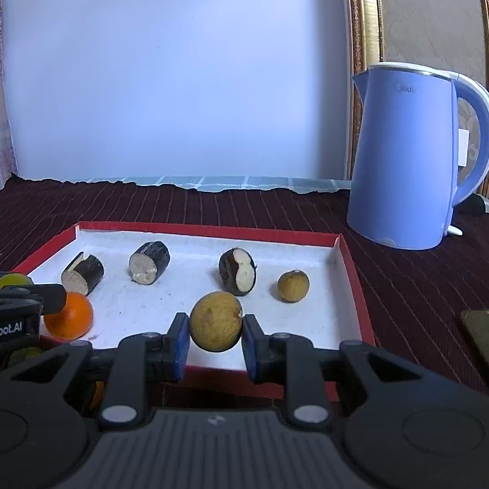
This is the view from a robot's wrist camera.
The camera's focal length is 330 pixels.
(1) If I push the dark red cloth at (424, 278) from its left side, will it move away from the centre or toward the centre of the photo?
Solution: Away from the centre.
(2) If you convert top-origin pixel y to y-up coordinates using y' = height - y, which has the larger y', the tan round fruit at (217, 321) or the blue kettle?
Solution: The blue kettle.
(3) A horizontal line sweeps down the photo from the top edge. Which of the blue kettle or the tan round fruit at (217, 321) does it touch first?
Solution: The blue kettle.
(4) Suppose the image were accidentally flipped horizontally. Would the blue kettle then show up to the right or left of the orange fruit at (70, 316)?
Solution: Left.
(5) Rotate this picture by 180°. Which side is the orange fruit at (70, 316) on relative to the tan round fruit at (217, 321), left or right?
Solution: Right.
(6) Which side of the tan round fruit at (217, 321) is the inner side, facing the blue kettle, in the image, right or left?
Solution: Right.
